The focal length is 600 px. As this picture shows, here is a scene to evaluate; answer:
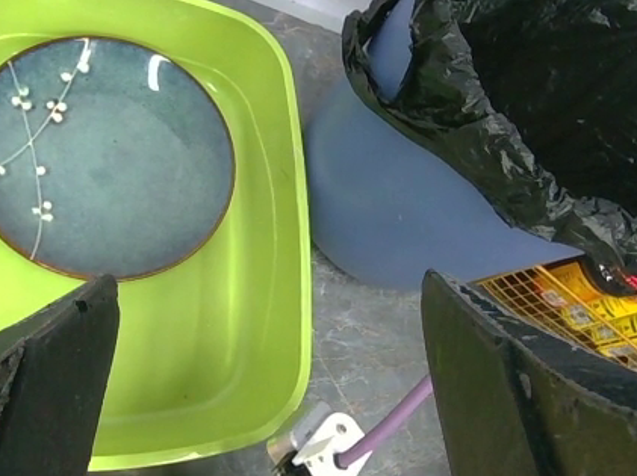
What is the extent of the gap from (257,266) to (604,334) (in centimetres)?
34.5

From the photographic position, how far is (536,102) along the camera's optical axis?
518 millimetres

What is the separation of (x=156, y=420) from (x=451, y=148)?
29.4 cm

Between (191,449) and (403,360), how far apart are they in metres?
0.242

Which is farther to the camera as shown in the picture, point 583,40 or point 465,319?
point 583,40

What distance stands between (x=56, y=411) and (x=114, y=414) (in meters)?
0.356

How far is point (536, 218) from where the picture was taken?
314 mm

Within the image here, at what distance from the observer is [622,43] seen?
17.79 inches

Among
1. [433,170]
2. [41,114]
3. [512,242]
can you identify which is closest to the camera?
[433,170]

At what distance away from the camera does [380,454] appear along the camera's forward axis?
52.9 cm

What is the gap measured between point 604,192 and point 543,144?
83mm

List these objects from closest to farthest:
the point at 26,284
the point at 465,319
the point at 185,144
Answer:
the point at 465,319 → the point at 26,284 → the point at 185,144

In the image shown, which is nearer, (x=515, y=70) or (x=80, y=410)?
(x=80, y=410)

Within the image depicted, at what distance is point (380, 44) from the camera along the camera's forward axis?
387 millimetres

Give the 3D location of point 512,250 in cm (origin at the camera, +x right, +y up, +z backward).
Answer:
(12.8, -0.8, -40.3)

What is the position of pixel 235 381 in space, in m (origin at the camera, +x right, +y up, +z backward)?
(-0.067, -0.115, -0.477)

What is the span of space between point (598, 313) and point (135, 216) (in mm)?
425

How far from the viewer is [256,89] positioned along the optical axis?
52.0 centimetres

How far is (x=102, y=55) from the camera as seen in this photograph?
48.7 cm

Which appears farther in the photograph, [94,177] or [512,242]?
[94,177]

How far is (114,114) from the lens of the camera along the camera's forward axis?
1.608 ft

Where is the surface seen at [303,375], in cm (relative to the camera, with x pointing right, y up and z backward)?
(-1.2, -9.8, -43.0)

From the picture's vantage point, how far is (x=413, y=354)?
0.573 metres
